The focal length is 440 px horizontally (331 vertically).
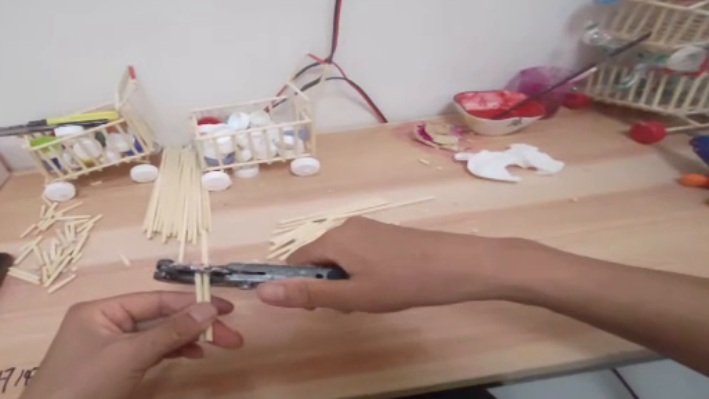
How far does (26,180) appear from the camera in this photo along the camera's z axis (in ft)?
1.553

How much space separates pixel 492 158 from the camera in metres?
0.538

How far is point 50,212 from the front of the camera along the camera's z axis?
1.370 feet

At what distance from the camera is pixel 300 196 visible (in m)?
0.475

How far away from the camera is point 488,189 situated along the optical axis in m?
0.500

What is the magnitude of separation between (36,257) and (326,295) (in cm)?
30.3

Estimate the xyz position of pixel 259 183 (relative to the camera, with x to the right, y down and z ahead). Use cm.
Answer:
(-10.6, -2.3, 48.6)

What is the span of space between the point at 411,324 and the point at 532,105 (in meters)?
0.399

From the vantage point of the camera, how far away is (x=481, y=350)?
347mm

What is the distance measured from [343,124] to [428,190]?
17.5 centimetres

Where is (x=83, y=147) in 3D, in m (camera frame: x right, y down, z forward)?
(-0.282, -0.070, 0.404)

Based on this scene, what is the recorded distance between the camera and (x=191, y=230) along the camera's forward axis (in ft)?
1.347

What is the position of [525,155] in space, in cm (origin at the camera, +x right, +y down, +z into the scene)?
(17.9, -6.8, 54.5)

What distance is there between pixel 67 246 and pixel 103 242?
3.7 centimetres

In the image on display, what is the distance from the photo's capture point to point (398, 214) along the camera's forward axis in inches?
18.16

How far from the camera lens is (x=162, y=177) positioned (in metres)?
0.472
